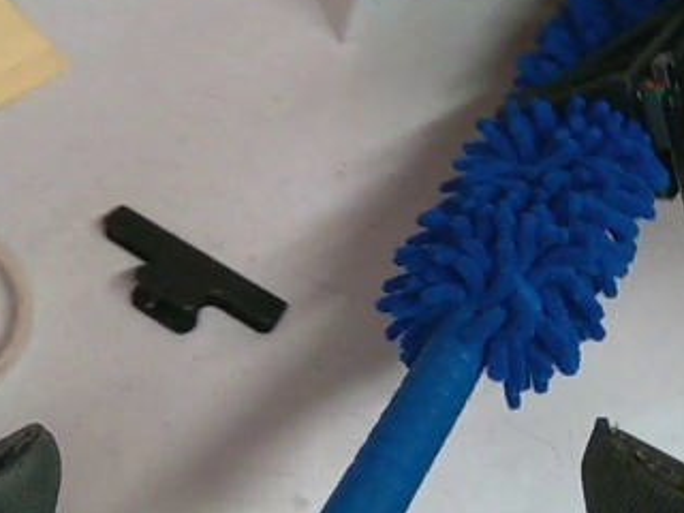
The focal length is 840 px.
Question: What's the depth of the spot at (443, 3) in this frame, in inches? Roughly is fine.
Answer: 22 in.

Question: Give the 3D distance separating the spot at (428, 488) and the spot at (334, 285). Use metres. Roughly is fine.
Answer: 0.11 m.

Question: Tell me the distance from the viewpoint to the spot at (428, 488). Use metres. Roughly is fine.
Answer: 0.39 m.

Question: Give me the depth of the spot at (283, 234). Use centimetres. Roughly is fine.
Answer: 45 cm.

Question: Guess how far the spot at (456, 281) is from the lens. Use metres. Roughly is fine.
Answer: 0.31 m.

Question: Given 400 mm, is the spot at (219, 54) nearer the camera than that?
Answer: No.

